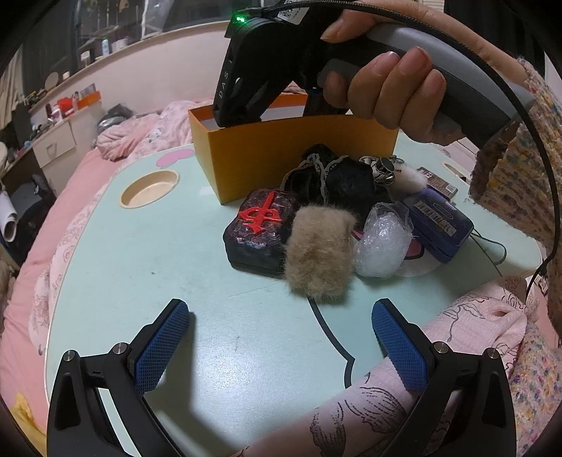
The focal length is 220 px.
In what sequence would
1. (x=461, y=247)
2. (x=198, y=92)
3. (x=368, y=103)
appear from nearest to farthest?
(x=368, y=103) → (x=461, y=247) → (x=198, y=92)

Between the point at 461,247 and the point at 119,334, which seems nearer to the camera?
the point at 119,334

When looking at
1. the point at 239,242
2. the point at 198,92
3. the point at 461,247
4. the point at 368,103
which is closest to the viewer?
the point at 368,103

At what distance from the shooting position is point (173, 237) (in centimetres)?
15.4

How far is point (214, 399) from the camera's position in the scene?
0.257ft

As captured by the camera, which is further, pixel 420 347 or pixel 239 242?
pixel 239 242

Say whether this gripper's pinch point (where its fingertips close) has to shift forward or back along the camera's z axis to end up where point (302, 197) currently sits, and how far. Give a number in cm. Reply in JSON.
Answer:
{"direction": "forward", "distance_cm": 3.2}

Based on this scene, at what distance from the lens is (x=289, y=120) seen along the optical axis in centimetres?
15.3

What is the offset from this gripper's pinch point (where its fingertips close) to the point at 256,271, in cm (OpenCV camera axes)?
(-1.5, -1.5, 0.3)

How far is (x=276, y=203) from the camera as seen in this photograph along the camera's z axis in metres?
0.138

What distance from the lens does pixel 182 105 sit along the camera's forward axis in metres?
0.662

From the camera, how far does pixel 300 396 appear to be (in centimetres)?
8.2

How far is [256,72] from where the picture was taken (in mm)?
108

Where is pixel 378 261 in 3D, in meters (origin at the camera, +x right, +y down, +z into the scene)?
(0.053, 0.012, 0.110)

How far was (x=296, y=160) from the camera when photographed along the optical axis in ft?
0.595

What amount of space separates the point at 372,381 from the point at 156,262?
0.494 ft

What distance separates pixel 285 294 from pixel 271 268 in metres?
0.017

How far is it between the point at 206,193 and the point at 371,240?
0.152 meters

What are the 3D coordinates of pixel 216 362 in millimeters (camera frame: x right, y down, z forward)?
(-32, 62, 92)

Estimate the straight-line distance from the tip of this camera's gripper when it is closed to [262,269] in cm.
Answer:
2.0

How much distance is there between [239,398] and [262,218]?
98 millimetres

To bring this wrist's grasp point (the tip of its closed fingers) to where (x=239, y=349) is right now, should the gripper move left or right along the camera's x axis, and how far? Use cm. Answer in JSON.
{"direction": "left", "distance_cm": 2.1}

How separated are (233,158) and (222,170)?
0.013m

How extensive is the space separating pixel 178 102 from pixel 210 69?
1.955 feet

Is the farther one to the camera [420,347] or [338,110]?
[338,110]

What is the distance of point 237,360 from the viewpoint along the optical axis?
0.094m

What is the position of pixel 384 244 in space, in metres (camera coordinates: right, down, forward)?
(0.055, 0.003, 0.107)
